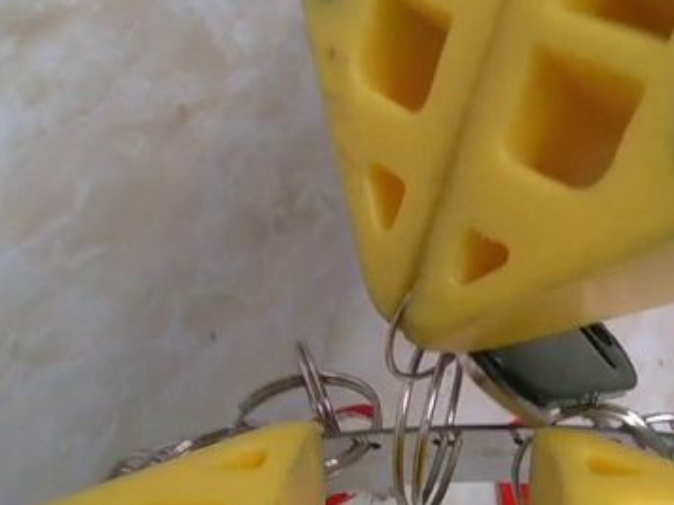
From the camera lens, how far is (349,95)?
0.074m

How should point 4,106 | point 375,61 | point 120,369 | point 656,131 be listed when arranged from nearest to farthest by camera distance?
point 656,131 → point 375,61 → point 120,369 → point 4,106

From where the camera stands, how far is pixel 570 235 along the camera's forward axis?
0.059m

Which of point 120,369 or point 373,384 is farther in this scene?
point 120,369

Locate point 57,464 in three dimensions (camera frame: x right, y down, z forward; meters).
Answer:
(-0.101, 0.077, 0.291)

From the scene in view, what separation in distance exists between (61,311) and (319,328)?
11.1 cm

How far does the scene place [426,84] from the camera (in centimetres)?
7.7

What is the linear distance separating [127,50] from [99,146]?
0.069 m

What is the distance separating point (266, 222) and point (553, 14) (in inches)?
11.05

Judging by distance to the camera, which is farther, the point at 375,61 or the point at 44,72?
the point at 44,72

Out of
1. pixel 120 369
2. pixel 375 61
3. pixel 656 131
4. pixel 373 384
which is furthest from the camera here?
pixel 120 369

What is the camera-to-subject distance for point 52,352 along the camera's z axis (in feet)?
1.042

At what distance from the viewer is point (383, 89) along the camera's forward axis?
0.244 feet

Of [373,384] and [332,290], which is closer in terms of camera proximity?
[373,384]

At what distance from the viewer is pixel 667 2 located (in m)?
0.058

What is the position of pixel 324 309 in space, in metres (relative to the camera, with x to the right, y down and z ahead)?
(-0.004, 0.022, 0.305)

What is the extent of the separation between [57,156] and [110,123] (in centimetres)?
2.9

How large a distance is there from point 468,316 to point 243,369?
0.775 feet

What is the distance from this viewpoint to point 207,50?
15.87 inches

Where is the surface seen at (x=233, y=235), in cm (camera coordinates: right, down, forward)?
(-4.4, -0.8, 33.3)

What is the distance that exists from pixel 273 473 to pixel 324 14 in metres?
0.048

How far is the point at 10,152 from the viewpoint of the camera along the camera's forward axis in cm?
38.5

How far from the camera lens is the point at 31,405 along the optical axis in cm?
30.6
